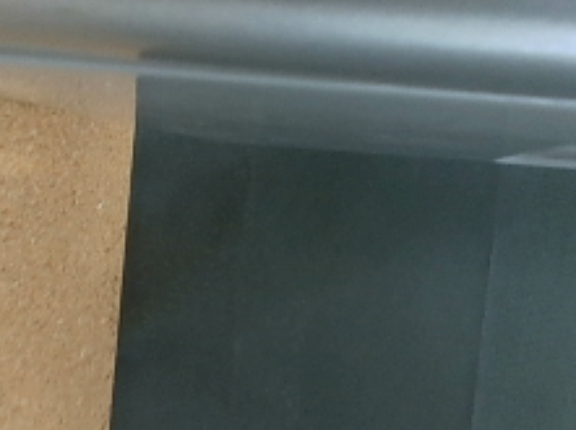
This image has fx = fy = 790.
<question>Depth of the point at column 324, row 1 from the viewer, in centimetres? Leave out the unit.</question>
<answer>6.6</answer>
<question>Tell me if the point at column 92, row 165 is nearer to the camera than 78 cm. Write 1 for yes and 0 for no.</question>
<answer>1</answer>
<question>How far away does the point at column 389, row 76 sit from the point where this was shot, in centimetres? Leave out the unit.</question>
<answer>7.3</answer>
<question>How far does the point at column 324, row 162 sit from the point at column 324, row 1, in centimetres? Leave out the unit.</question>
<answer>35.6</answer>
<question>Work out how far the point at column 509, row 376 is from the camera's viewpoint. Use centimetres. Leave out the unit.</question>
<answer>39.7</answer>
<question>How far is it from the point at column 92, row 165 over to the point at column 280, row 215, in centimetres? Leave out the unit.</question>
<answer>10.2</answer>
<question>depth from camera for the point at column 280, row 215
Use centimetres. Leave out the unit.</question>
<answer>42.4</answer>
